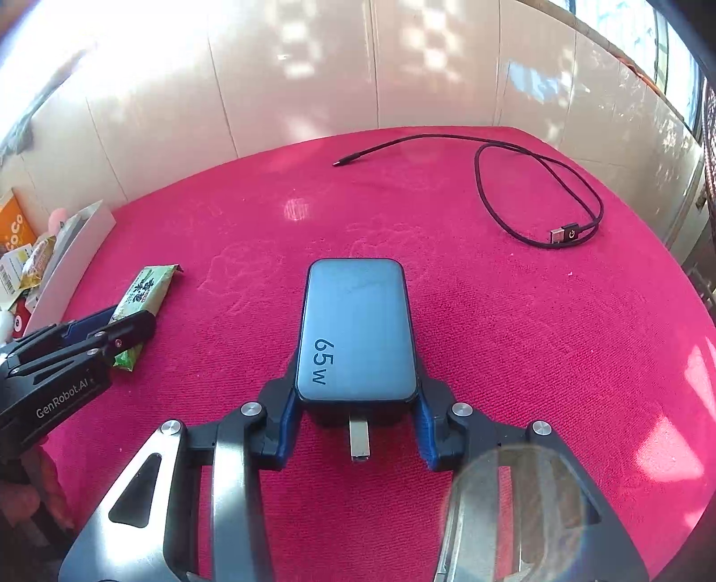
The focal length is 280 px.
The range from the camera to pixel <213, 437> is 7.0 centimetres.
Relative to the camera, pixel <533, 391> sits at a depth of 11.0 centimetres.
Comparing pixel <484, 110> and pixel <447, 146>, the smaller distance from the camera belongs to pixel <447, 146>.
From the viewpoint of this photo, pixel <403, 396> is 8.6 centimetres away.
